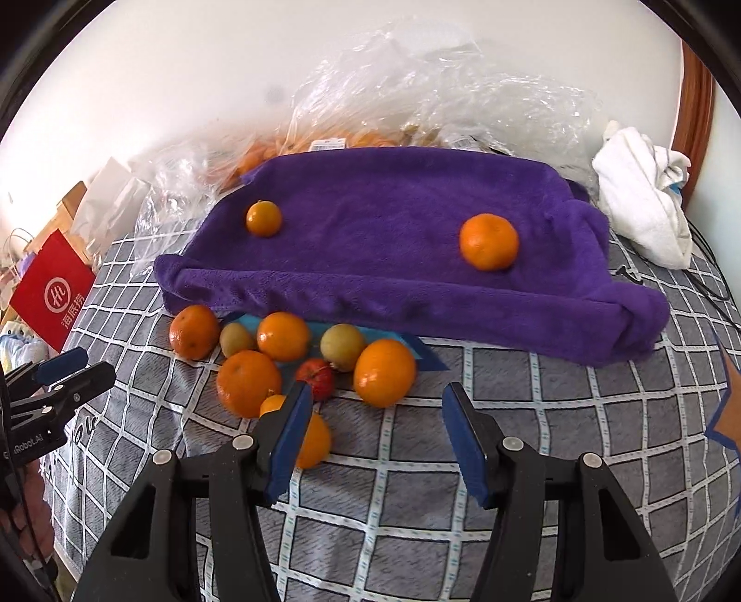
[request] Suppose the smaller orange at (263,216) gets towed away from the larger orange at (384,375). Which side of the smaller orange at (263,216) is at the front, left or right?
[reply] left
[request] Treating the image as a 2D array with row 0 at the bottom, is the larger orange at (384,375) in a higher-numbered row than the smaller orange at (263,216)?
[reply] no
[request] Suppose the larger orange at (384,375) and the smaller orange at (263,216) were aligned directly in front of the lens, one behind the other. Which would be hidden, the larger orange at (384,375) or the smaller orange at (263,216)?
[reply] the smaller orange
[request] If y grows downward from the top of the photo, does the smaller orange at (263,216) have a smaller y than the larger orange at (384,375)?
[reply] yes
